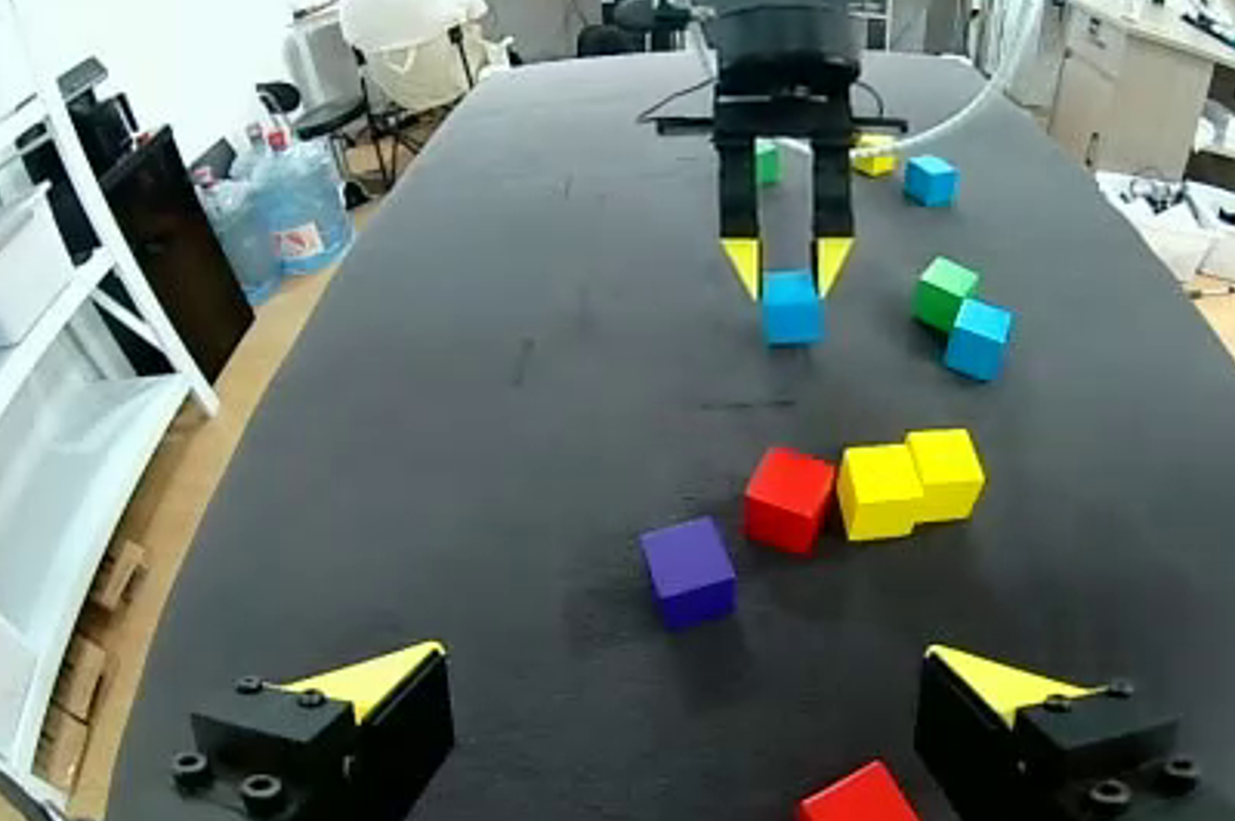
**Question:** Do you know how wide the purple cube at pixel (690, 560) is, in mm? Return JSON.
**Answer:** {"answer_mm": 31}

**Question:** I'm about to grab the red cube at pixel (791, 489). How wide is it, in mm? Return JSON.
**Answer:** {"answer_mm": 33}

**Question:** Any idea how far the purple cube at pixel (690, 560) is from the end blue cube at pixel (930, 174), in mm? Return JSON.
**Answer:** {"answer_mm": 376}

**Question:** The purple cube at pixel (690, 560) and the end blue cube at pixel (930, 174): which one is nearer to the camera? Return JSON.
**Answer:** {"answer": "purple cube"}

